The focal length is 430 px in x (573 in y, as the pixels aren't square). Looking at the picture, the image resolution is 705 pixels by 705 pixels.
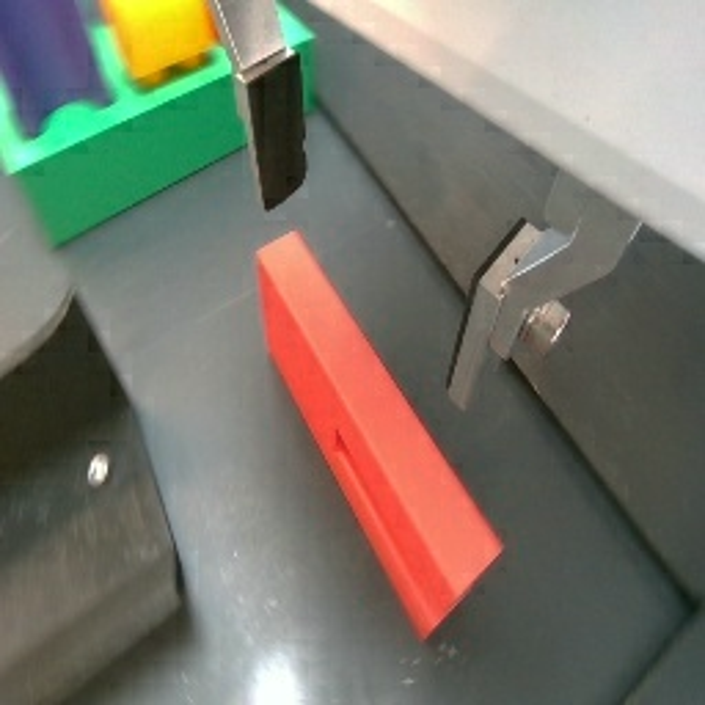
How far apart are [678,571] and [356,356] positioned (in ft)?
0.580

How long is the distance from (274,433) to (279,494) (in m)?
0.028

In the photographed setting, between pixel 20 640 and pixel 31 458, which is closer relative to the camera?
pixel 20 640

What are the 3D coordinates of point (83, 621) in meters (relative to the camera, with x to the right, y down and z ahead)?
(-0.112, 0.087, 0.184)

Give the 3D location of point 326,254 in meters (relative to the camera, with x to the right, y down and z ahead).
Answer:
(-0.013, -0.053, 0.308)

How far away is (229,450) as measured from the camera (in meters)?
0.238

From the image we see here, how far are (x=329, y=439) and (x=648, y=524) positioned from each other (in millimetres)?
165

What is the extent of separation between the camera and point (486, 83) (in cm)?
7.1

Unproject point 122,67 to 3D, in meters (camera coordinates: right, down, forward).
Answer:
(-0.165, -0.159, 0.317)

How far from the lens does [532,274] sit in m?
0.096

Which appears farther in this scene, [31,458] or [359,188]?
[359,188]

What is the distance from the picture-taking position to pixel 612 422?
0.746ft

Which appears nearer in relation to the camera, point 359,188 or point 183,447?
point 183,447

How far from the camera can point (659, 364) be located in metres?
0.216

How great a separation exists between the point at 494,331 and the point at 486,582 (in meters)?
0.139

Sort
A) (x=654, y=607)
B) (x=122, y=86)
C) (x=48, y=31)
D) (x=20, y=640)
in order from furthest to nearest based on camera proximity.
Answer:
(x=122, y=86)
(x=48, y=31)
(x=654, y=607)
(x=20, y=640)

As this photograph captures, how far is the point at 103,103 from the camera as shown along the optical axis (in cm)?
29.1

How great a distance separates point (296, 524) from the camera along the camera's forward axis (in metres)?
0.222

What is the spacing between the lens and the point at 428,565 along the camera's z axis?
16.1cm

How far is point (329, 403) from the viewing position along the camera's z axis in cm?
19.7

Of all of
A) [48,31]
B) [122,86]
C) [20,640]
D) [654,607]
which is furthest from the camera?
[122,86]

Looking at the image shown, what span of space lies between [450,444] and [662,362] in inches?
4.36

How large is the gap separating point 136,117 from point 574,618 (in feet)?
1.134
